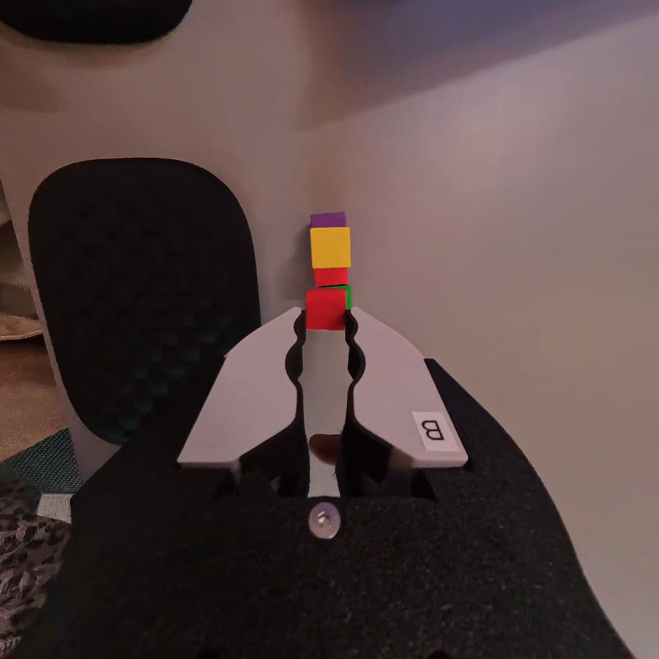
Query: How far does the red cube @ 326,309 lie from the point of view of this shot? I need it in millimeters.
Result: 141 millimeters
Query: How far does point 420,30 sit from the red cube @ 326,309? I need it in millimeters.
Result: 166 millimeters
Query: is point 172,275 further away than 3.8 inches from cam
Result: yes
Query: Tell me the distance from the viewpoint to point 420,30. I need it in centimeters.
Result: 15.4 centimeters
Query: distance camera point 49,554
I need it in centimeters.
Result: 18.2 centimeters
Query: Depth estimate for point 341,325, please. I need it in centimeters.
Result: 14.3 centimeters
